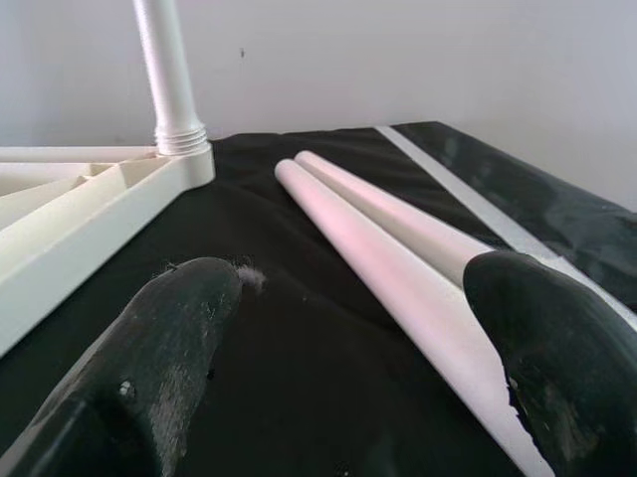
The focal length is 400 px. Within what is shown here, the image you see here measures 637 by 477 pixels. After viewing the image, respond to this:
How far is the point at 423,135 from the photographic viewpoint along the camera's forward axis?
569 millimetres

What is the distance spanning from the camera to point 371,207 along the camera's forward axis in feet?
1.004

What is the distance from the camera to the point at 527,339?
0.245 feet

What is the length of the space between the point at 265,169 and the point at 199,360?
0.371 metres

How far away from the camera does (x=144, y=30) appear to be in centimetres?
31.1

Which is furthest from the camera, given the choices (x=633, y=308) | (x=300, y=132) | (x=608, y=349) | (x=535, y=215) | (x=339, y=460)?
(x=300, y=132)

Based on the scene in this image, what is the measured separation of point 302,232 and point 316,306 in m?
0.084

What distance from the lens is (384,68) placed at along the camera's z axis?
0.524 meters

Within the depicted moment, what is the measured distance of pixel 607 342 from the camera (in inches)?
2.43

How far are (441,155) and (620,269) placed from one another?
274 millimetres

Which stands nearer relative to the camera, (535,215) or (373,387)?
(373,387)

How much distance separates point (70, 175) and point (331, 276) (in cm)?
27.6

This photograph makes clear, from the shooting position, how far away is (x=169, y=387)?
6.4 centimetres

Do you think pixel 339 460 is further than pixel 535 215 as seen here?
No

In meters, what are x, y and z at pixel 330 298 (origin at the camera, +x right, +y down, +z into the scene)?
(0.008, 0.040, 0.245)

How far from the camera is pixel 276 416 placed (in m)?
0.174

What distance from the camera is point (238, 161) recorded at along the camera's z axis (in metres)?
0.450

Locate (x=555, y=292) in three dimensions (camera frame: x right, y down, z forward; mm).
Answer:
(43, 11, 72)

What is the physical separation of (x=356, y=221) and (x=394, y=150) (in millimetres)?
271

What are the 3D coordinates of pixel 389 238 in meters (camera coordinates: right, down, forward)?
(0.043, 0.004, 0.243)

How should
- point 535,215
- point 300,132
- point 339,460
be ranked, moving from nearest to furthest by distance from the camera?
1. point 339,460
2. point 535,215
3. point 300,132

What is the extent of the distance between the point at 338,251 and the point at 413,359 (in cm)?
10.0

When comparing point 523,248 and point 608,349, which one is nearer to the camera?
point 608,349
